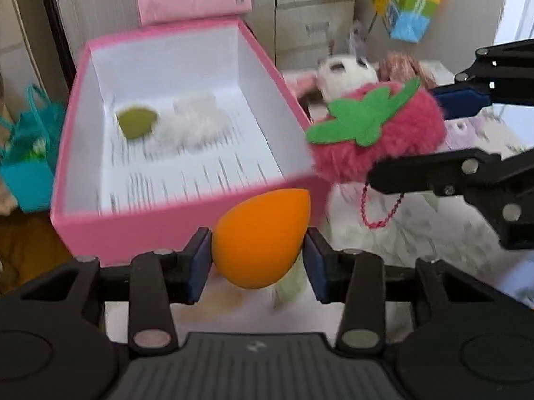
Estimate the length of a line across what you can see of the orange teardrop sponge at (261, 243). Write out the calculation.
Real size ≈ 4.1 cm
Opposite edges: (261, 194), (261, 288)
Size in pixels = 288 - 194 = 94 px
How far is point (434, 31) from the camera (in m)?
0.888
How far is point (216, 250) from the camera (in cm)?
14.4
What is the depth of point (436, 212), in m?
0.343
